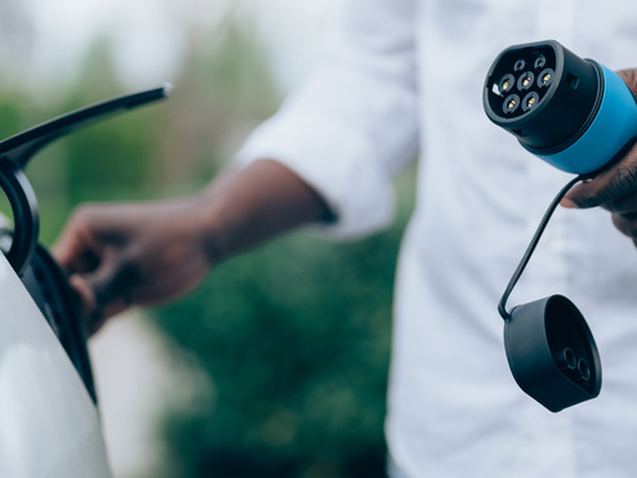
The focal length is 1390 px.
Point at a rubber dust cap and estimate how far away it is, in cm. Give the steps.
Position in the image: (552, 353)
Opposite edges: (529, 303), (575, 403)
Span in pixels = √((575 − 529)² + (403 − 303)²) = 110 px
Real span ≈ 7.2 cm
Distance from the camera = focal length × real span / span in pixels = 1390 × 7.2 / 110 = 91.0 cm
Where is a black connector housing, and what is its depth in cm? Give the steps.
Position in the image: (551, 94)
Opposite edges: (485, 80), (597, 108)
Span in pixels = √((597 − 485)² + (108 − 80)²) = 115 px
Real span ≈ 7.2 cm
Distance from the camera = focal length × real span / span in pixels = 1390 × 7.2 / 115 = 87.0 cm
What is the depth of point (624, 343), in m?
1.087
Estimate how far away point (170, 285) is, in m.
1.207
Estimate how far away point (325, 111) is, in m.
1.336
